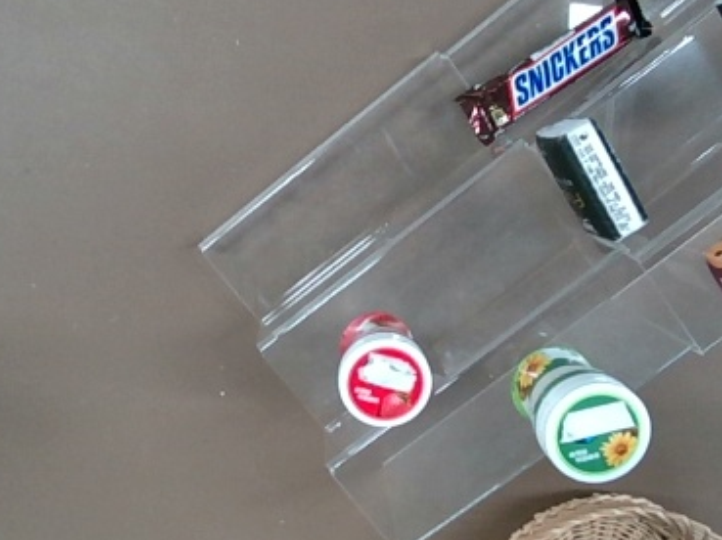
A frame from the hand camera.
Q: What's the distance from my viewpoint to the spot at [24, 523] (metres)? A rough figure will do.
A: roughly 0.62 m
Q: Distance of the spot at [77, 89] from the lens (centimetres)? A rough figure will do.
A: roughly 57 cm
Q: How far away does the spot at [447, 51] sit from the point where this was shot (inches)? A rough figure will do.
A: roughly 23 in
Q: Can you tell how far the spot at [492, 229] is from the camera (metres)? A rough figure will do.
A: roughly 0.60 m
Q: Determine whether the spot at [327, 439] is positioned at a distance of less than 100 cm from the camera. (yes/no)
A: yes
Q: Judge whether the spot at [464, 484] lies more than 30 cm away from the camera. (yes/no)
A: yes
